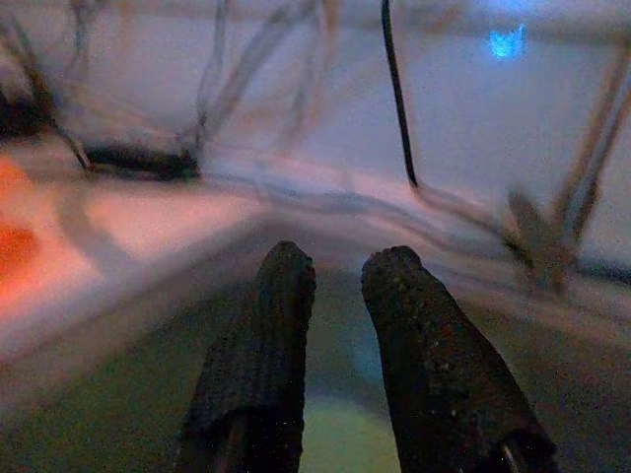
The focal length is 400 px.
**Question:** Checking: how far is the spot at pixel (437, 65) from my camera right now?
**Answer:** Roughly 33.6 centimetres from the viewpoint.

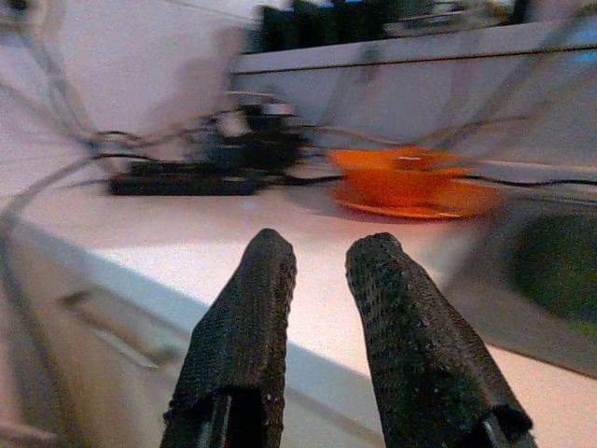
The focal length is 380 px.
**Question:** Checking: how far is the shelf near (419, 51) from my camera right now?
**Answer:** Roughly 60.4 centimetres from the viewpoint.

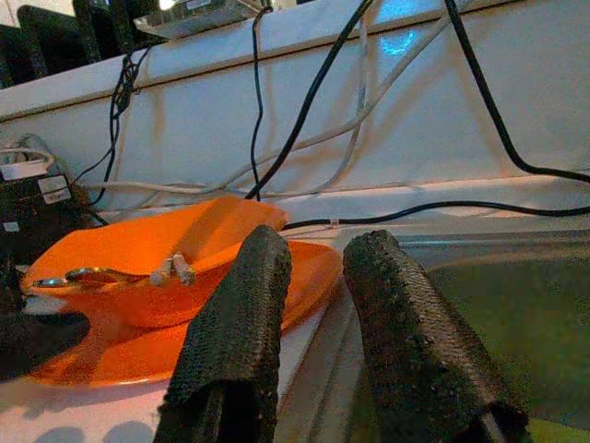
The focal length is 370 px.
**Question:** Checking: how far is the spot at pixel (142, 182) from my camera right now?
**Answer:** Roughly 50.3 centimetres from the viewpoint.

